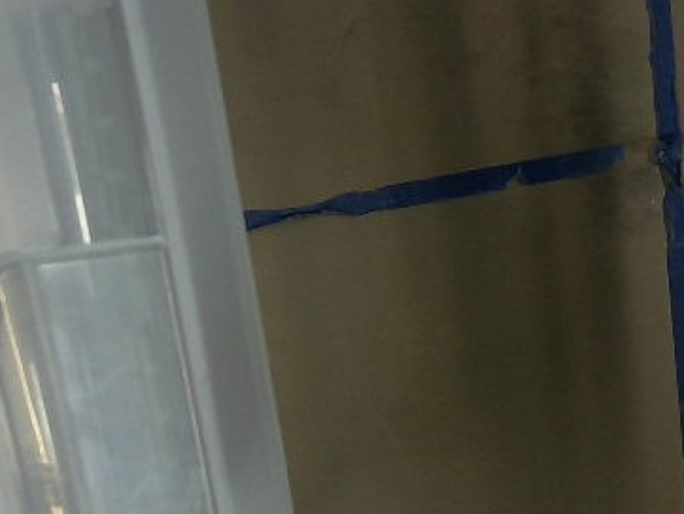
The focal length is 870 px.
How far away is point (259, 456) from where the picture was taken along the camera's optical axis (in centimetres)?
21.1

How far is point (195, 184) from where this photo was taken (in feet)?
0.690

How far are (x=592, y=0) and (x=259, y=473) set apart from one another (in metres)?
0.218

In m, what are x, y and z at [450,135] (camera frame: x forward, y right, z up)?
(0.338, 0.042, 0.047)

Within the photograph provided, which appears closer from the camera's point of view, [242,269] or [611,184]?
[242,269]

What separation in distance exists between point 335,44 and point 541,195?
3.94 inches

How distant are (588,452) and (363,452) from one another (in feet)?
0.313

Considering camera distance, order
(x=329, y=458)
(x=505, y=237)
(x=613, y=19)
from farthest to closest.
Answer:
1. (x=329, y=458)
2. (x=505, y=237)
3. (x=613, y=19)

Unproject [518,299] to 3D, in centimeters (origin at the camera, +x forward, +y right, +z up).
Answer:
(35.6, 7.2, -1.7)

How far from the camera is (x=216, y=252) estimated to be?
0.696ft

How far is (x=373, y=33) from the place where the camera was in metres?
0.328

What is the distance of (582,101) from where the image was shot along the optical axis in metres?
0.335

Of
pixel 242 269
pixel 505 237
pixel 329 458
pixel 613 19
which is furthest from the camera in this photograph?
pixel 329 458

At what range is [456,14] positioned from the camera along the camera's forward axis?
326mm

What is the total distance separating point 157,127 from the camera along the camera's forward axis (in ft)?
0.669

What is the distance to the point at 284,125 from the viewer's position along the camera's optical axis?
13.25 inches

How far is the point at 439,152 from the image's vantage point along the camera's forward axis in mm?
340

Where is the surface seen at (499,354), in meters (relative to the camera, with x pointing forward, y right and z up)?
(0.362, 0.065, -0.040)

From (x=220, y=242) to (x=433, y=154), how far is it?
145 mm

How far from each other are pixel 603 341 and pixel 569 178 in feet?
0.230

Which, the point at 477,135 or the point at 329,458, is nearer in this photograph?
the point at 477,135

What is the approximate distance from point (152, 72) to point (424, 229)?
0.164 m

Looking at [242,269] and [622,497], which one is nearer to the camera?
[242,269]
